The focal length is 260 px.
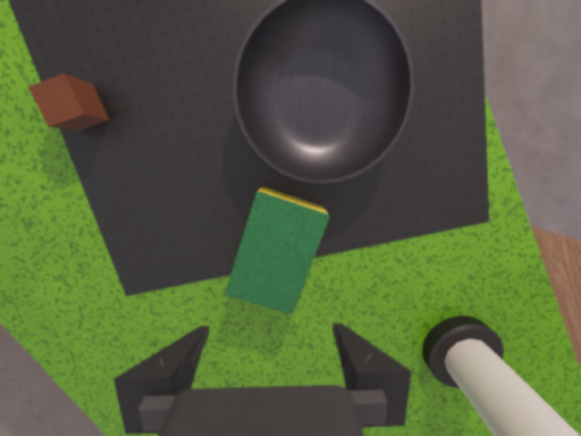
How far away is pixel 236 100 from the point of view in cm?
22.5

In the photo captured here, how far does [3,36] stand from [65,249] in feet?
0.69

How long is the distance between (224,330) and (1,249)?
0.27 metres

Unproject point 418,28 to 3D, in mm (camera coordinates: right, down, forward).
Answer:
(122, -180, 250)

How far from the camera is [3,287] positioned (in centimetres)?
30.5

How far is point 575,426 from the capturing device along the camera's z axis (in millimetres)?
368

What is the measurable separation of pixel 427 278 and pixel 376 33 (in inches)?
10.31

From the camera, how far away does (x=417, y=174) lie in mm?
282

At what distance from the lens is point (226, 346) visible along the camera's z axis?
1.077ft

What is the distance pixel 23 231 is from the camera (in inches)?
11.40

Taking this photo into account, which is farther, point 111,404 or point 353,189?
point 111,404

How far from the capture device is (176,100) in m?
0.26

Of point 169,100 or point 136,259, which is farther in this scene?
point 136,259

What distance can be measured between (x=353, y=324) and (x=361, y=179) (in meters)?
0.18

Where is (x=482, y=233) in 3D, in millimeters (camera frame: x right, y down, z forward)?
(220, 18, 300)

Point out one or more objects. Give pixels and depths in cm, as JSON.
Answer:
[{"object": "bowl", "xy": [322, 87], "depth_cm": 25.7}, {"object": "cube", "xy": [68, 102], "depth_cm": 22.8}, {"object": "sponge", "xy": [277, 250], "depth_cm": 25.6}]

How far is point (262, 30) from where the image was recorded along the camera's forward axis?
219mm

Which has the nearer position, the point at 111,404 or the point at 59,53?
the point at 59,53
